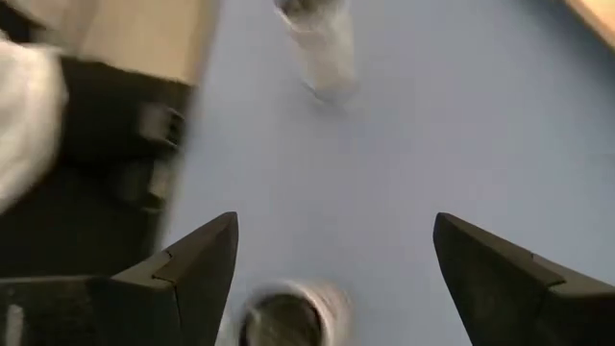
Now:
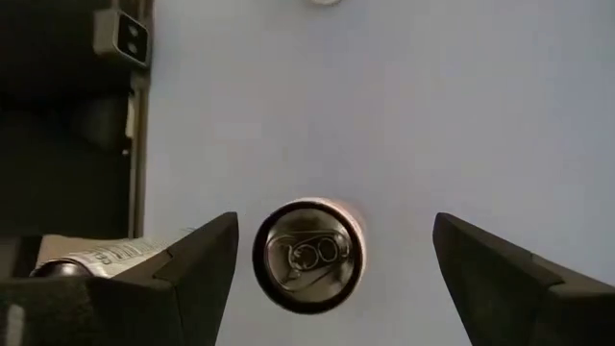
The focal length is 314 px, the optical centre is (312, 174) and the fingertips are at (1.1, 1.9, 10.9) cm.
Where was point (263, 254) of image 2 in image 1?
[248, 332]
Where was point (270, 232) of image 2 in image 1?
[257, 314]
